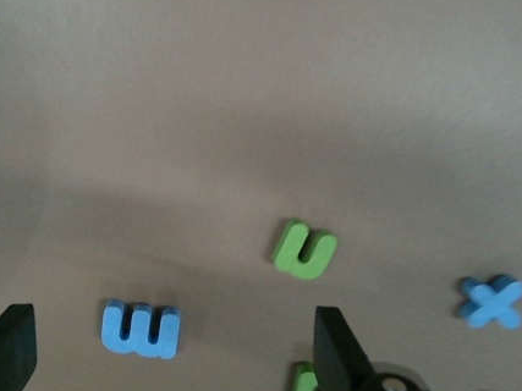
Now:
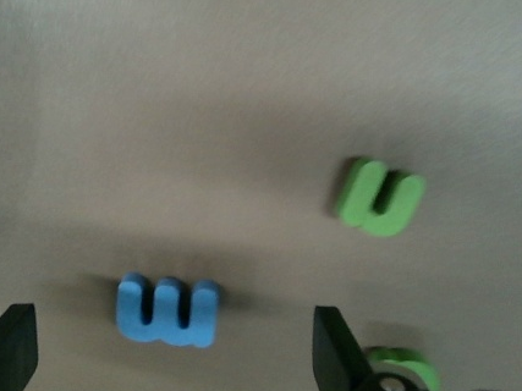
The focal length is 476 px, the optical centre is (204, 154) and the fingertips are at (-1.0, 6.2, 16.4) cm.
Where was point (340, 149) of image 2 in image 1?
[278, 211]
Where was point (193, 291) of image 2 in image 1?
[162, 314]
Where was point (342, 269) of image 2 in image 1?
[276, 302]
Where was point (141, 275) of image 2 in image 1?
[122, 301]
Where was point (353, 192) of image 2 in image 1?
[284, 245]
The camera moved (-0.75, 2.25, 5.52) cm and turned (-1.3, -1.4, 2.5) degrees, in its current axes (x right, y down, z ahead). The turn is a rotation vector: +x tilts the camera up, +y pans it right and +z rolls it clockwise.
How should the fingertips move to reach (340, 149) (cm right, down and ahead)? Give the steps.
Same point in image 1: (278, 211)
Lens distortion: small
With the camera's turn undone = (278, 211) rotated by (1.3, 1.4, -2.5) degrees = (292, 197)
Parallax in x = 292 − 340 = -48 px
Pixels from centre = 292 − 204 = 88 px
Depth = (focal length × move right − pixels from centre × move ahead) / parallax = (476 × (-0.75) − 88 × 5.52) / (-48) = (-357 − 485.76) / (-48) = -842.76 / (-48) = 17.6 cm
Right of the camera = (x − centre x) × depth / focal length = (340 − 204) × 17.6 / 476 = 5.0 cm
Down from the camera = (y − centre y) × depth / focal length = (149 − 154) × 17.6 / 476 = -0.2 cm
From the fingertips = (right, down, depth) − fingertips = (5.0, -0.2, 17.6) − (-1.0, 6.2, 16.4) = (6.0, -6.4, 1.2) cm
If I closed now, would that point be between the fingertips? no
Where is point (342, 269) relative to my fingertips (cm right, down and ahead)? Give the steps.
Same point in image 1: (276, 302)
Lens distortion: small
With the camera's turn undone = (276, 302) rotated by (1.3, 1.4, -2.5) degrees = (294, 287)
Parallax in x = 294 − 342 = -48 px
Pixels from centre = 294 − 204 = 90 px
Depth = (focal length × move right − pixels from centre × move ahead) / parallax = (476 × (-0.75) − 90 × 5.52) / (-48) = (-357 − 496.8) / (-48) = -853.8 / (-48) = 17.8 cm
Right of the camera = (x − centre x) × depth / focal length = (342 − 204) × 17.8 / 476 = 5.2 cm
Down from the camera = (y − centre y) × depth / focal length = (269 − 154) × 17.8 / 476 = 4.3 cm
From the fingertips = (right, down, depth) − fingertips = (5.2, 4.3, 17.8) − (-1.0, 6.2, 16.4) = (6.2, -1.9, 1.4) cm
If I closed now, would that point be between the fingertips? no
